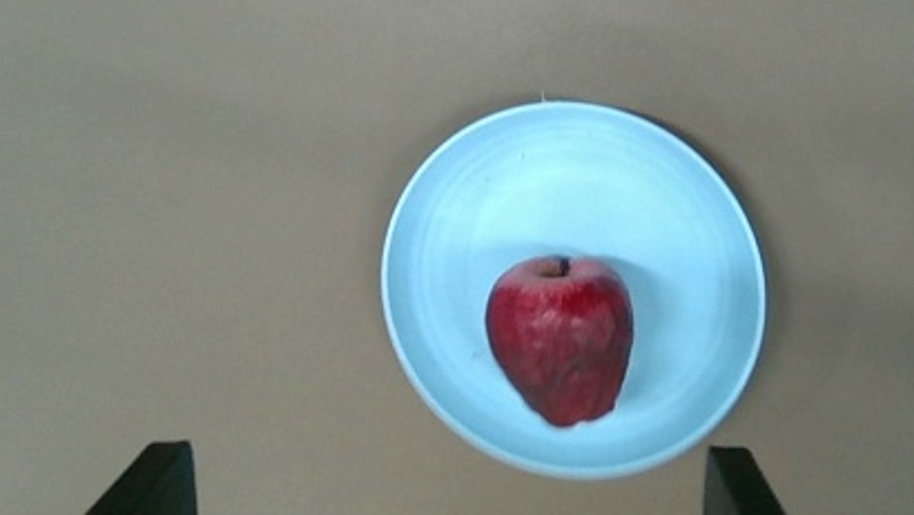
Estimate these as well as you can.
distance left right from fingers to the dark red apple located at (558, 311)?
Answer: From here, 3.6 cm right.
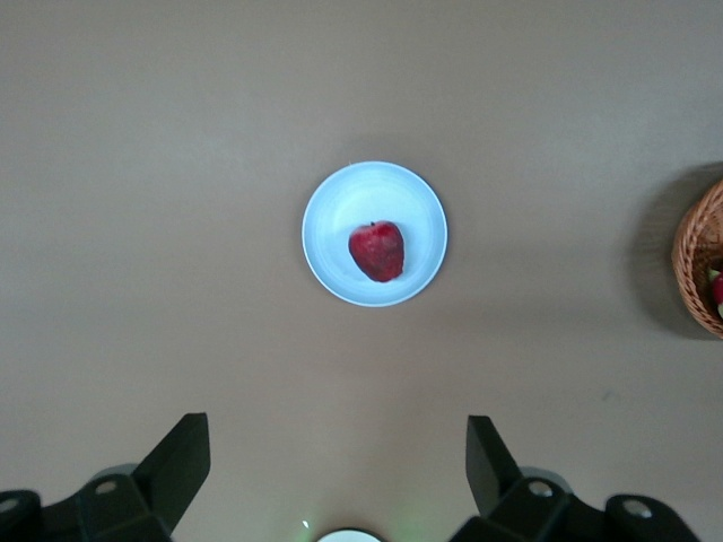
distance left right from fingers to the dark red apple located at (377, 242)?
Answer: From here, 2.6 cm right.
